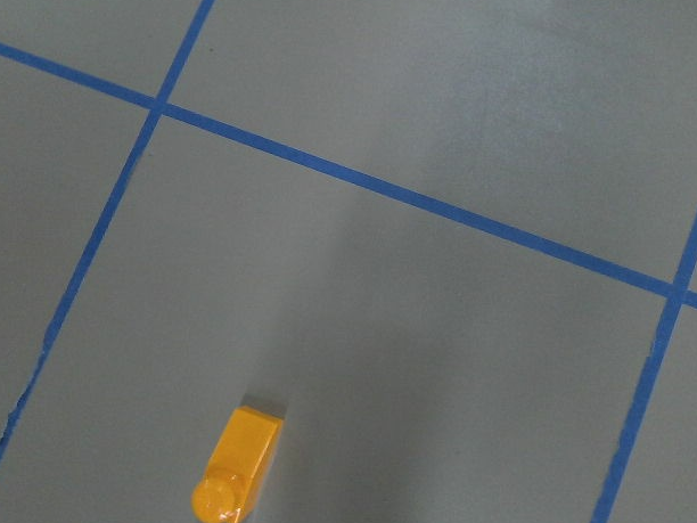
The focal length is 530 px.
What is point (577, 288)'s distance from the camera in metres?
0.363

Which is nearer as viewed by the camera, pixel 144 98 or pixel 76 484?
pixel 76 484

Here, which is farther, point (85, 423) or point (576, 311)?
point (85, 423)

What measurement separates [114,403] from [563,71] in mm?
409

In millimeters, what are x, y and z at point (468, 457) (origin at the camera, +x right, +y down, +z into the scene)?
(81, 133, 354)

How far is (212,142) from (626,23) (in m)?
0.323

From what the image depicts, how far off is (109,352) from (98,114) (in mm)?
188

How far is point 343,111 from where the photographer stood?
400mm

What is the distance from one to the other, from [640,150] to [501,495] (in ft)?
0.847

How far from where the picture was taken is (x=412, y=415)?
0.362 metres

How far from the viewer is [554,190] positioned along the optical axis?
374 millimetres

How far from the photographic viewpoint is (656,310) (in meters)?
0.355

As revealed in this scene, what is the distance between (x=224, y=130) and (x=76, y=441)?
25.4 centimetres

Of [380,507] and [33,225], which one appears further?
[33,225]

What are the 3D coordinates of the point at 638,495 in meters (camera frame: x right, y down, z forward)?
(0.189, 0.153, 0.340)

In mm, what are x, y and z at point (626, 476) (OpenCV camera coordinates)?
(183, 142, 342)

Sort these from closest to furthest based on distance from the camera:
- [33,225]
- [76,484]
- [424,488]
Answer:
[424,488] → [76,484] → [33,225]

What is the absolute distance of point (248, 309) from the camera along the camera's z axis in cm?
38.5

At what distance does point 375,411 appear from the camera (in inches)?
14.38

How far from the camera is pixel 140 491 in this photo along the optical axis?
0.374m

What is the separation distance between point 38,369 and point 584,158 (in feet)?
1.411

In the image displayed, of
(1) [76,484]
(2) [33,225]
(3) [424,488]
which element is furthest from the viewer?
(2) [33,225]

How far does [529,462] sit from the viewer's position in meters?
0.350
